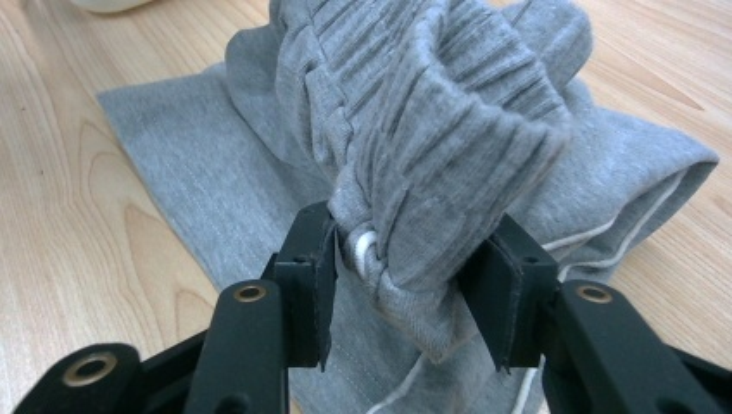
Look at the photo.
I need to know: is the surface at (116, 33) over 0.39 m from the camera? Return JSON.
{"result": false}

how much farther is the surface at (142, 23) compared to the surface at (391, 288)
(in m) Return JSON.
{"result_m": 0.177}

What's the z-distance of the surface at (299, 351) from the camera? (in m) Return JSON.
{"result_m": 0.075}

